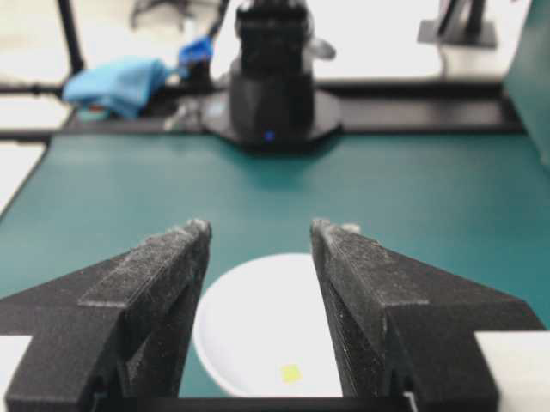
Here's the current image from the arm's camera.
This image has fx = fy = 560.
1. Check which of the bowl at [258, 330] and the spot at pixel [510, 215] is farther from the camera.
The spot at pixel [510, 215]
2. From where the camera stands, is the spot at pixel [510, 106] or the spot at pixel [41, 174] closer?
The spot at pixel [41, 174]
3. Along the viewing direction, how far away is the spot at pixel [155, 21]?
315.7 centimeters
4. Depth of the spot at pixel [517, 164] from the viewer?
73.3 centimeters
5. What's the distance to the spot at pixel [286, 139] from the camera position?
73.7 centimeters
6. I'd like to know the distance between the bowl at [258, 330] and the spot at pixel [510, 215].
34.7 centimeters
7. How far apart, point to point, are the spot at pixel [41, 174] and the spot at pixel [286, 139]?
31.6 centimeters
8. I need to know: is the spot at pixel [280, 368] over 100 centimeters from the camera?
No
